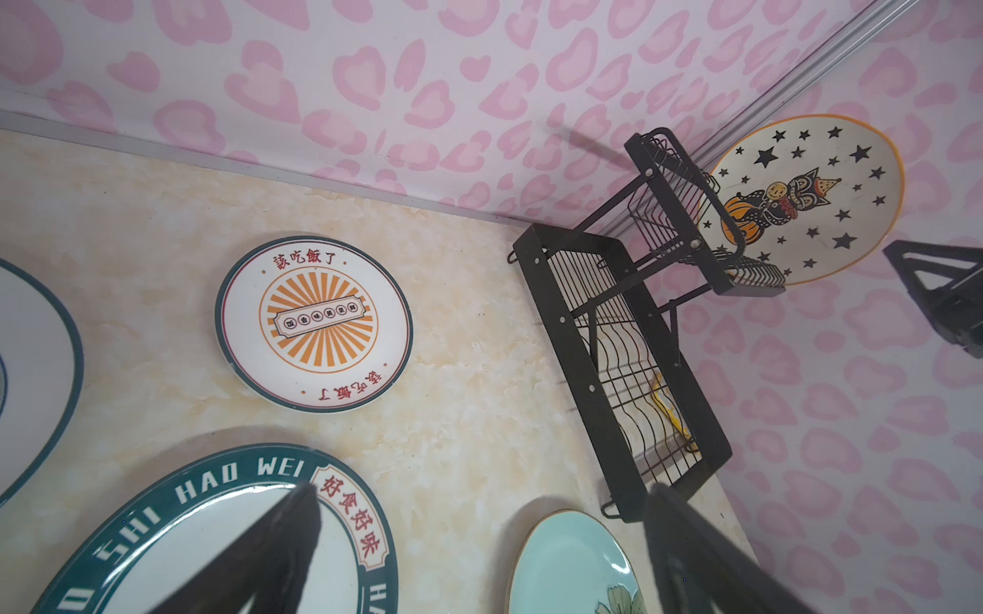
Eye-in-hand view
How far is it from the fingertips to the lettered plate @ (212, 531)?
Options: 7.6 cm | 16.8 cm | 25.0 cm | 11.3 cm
25.0 cm

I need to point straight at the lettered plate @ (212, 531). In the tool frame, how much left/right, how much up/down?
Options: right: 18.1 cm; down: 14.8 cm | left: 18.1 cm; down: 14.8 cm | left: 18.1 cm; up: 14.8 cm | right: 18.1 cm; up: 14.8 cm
left: 18.1 cm; down: 14.8 cm

